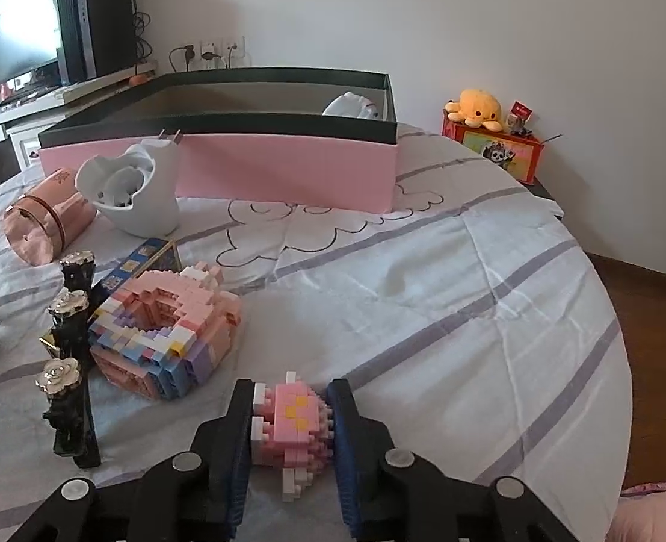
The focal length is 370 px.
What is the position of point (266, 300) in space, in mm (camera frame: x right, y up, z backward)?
(-29, -13, -158)

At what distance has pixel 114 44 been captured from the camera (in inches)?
36.78

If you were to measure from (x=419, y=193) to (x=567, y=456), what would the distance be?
0.194m

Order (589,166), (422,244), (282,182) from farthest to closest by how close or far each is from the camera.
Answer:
(589,166) → (282,182) → (422,244)

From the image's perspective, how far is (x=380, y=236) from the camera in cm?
20.2

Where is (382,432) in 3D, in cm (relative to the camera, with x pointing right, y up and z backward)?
(1.4, -4.1, -8.8)

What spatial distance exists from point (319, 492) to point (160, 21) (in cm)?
154.3

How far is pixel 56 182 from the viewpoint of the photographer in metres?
0.175

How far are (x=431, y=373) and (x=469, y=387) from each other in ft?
0.051

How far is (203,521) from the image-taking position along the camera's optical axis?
5.6 cm

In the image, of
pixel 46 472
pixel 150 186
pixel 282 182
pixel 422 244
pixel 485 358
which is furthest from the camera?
pixel 282 182

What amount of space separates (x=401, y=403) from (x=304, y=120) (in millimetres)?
160

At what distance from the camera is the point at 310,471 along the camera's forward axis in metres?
0.093

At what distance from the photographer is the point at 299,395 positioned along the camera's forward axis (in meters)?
0.102

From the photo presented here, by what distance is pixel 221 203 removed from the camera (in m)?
0.230

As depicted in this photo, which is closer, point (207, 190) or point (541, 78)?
point (207, 190)

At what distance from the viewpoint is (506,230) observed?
0.220 metres

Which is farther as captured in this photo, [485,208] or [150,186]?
[485,208]

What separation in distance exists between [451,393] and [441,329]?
32 mm

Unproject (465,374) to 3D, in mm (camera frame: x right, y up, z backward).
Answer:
(51, -38, -130)

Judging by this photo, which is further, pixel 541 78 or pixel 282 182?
pixel 541 78

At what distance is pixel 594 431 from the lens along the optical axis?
0.108 meters

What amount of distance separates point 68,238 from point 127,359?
126 mm
